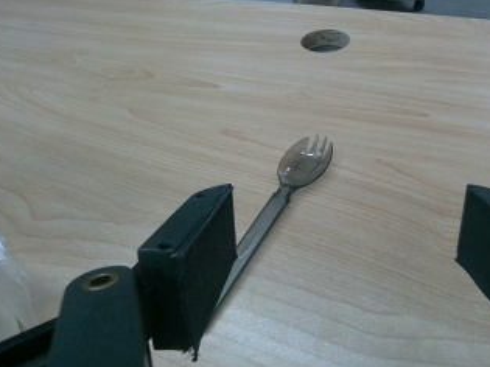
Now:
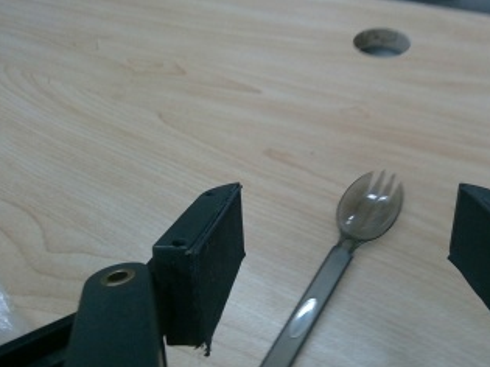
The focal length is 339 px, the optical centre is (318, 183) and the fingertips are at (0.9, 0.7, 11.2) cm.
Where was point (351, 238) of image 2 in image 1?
[287, 186]
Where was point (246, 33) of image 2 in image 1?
[207, 41]
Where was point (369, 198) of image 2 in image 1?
[306, 156]
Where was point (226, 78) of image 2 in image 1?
[189, 78]
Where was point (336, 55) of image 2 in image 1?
[285, 53]
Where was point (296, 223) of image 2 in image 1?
[245, 181]
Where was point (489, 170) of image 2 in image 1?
[409, 131]
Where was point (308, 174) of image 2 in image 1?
[257, 145]
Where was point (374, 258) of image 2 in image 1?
[307, 201]
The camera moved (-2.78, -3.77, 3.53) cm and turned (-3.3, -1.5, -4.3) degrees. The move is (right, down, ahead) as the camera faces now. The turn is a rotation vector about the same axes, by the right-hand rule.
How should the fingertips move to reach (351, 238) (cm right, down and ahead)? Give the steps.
Match in image 1: (287, 186)
Lens distortion: small
Corrected for the turn = (287, 186) rotated by (3.3, 1.5, 4.3) degrees = (296, 164)
Shift in y = 164 - 238 = -74 px
Pixels from centre = 164 - 183 = -19 px
Depth = (focal length · move down - pixels from centre · move ahead) / shift = (339 · (-3.77) - (-19) · 3.53) / (-74) = (-1278.03 - (-67.07)) / (-74) = -1210.96 / (-74) = 16.4 cm
Right of the camera = (x - centre x) · depth / focal length = (351 - 318) · 16.4 / 339 = 1.6 cm
Down from the camera = (y - centre y) · depth / focal length = (238 - 183) · 16.4 / 339 = 2.7 cm
Offset = (right, down, depth) - fingertips = (1.6, 2.7, 16.4) - (0.9, 0.7, 11.2) = (0.7, 2.0, 5.2) cm
Between the fingers? no
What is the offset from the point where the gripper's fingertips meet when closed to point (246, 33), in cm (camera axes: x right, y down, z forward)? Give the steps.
Match in image 1: (207, 41)
Lens distortion: small
Corrected for the turn = (207, 41) rotated by (3.3, 1.5, 4.3) degrees = (226, 11)
Shift in y = 11 - 33 = -22 px
Pixels from centre = 11 - 183 = -172 px
Depth = (focal length · move down - pixels from centre · move ahead) / shift = (339 · (-3.77) - (-172) · 3.53) / (-22) = (-1278.03 - (-607.16)) / (-22) = -670.87 / (-22) = 30.5 cm
Right of the camera = (x - centre x) · depth / focal length = (246 - 318) · 30.5 / 339 = -6.5 cm
Down from the camera = (y - centre y) · depth / focal length = (33 - 183) · 30.5 / 339 = -13.5 cm
Offset = (right, down, depth) - fingertips = (-6.5, -13.5, 30.5) - (0.9, 0.7, 11.2) = (-7.4, -14.2, 19.3) cm
Between the fingers? no
